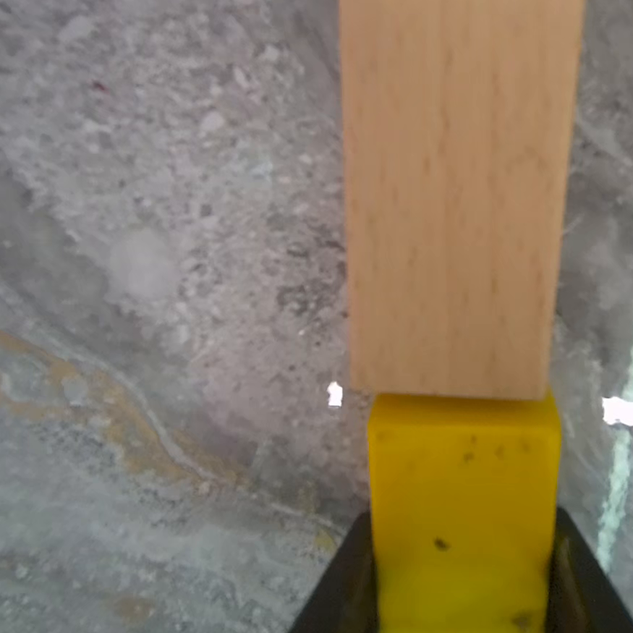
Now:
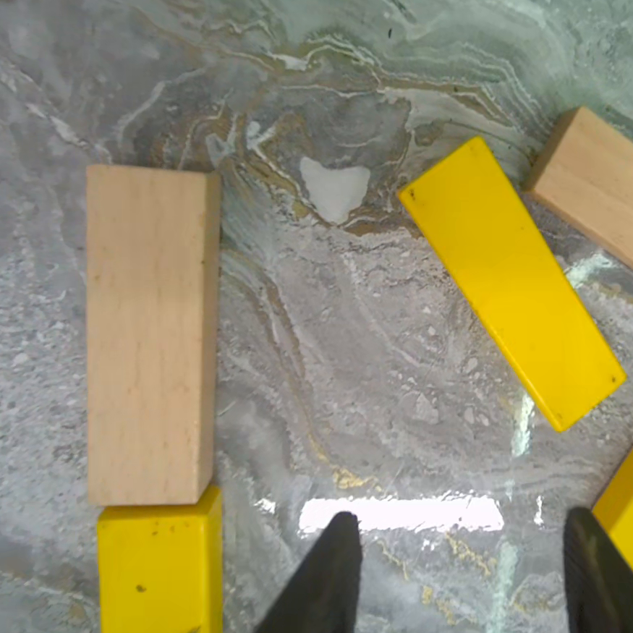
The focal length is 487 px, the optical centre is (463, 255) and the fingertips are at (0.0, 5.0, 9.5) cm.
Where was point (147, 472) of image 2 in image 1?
[459, 337]
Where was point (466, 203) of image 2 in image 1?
out of view
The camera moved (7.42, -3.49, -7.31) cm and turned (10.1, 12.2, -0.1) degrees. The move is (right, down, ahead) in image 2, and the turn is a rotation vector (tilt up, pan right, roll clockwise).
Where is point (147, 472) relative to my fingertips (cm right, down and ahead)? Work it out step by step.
Same point in image 1: (459, 337)
Lens distortion: small
Without the rotation = (459, 337) rotated by (-10.1, -12.2, 0.1) degrees = (350, 433)
Parallax in x = 350 - 147 = 203 px
Pixels from centre = 350 - 463 = -113 px
Depth = (focal length * move right - pixels from centre * move ahead) / parallax = (487 * 7.42 - (-113) * (-7.31)) / 203 = (3613.54 - 826.03) / 203 = 2787.51 / 203 = 13.7 cm
Right of the camera ≈ -8.9 cm
Down from the camera ≈ 5.7 cm
Offset = (right, down, depth) - fingertips = (-8.9, 5.7, 13.7) - (0.0, 5.0, 9.5) = (-8.9, 0.7, 4.2) cm
Between the fingers? no
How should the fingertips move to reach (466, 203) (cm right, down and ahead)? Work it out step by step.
Same point in image 1: out of view, so can't triangulate
Depth ≈ 14.5 cm
Right of the camera = (x - centre x) * depth / focal length = (466 - 463) * 14.5 / 487 = 0.1 cm
Down from the camera = (y - centre y) * depth / focal length = (203 - 255) * 14.5 / 487 = -1.5 cm
Offset = (right, down, depth) - fingertips = (0.1, -1.5, 14.5) - (0.0, 5.0, 9.5) = (0.1, -6.5, 5.0) cm
Between the fingers? no
